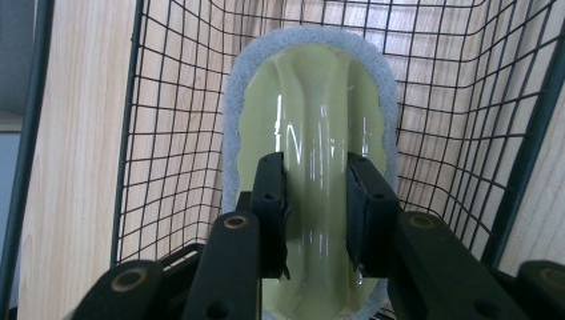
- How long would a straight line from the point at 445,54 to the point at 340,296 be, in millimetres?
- 134 mm
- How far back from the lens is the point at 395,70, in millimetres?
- 160 mm
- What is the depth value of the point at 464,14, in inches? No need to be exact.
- 6 in
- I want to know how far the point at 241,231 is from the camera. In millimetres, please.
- 68 mm
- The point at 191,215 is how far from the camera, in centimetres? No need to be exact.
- 21 cm
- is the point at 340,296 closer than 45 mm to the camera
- no
